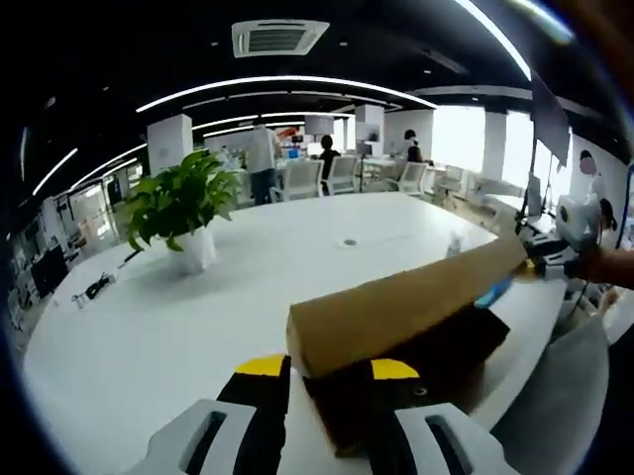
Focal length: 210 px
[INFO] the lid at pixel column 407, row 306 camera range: 0.11 m
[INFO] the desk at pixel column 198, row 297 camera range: 0.43 m
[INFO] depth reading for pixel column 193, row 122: 4.41 m
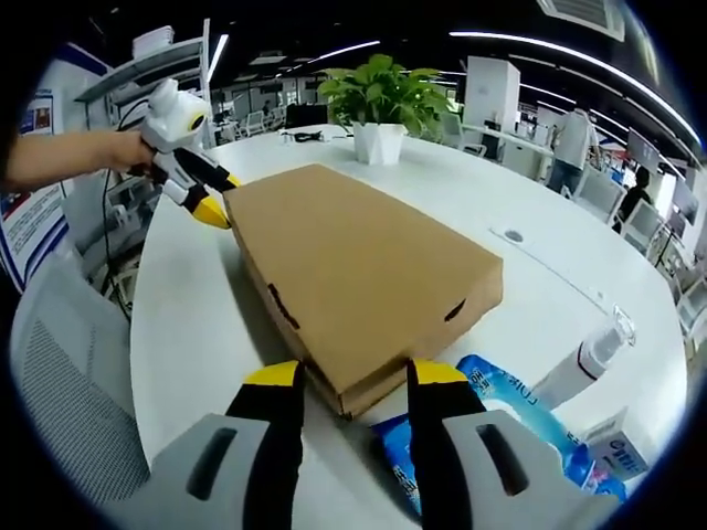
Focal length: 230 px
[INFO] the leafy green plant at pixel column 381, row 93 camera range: 0.46 m
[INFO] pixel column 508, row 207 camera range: 0.45 m
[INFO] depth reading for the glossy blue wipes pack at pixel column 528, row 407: 0.11 m
